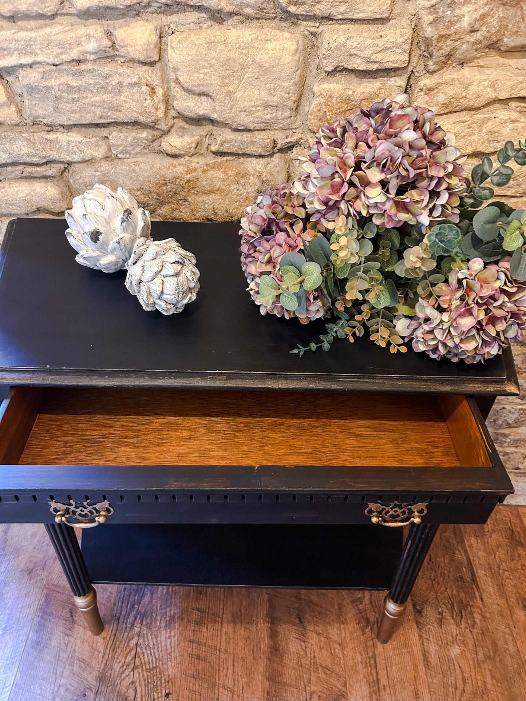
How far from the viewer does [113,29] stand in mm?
1016

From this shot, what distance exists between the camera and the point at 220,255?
1119mm

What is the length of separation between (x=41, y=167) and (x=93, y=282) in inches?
14.0

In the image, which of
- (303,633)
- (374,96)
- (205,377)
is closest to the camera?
(205,377)

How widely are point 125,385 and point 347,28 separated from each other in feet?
2.55

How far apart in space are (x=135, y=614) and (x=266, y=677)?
35 cm

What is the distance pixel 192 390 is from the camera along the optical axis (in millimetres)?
1078

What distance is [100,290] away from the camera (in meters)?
1.03

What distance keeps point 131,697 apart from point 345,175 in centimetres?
118

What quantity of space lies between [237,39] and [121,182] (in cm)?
40

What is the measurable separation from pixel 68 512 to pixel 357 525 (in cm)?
70

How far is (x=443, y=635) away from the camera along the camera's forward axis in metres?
1.31

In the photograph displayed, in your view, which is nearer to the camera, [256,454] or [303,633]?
[256,454]

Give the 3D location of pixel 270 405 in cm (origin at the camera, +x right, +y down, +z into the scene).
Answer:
(1, 11, 107)

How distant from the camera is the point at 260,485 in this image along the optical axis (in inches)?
32.3

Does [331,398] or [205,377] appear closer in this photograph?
[205,377]

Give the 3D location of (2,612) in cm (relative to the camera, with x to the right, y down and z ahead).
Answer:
(-64, 65, 131)

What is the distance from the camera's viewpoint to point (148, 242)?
3.14 feet

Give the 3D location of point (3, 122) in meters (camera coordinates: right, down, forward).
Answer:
(-0.55, -0.48, 1.13)

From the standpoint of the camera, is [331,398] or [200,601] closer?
[331,398]

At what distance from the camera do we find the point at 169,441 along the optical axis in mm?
1004

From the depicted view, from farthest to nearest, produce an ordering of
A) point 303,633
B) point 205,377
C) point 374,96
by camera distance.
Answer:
1. point 303,633
2. point 374,96
3. point 205,377

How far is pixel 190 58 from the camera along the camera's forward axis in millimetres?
1034
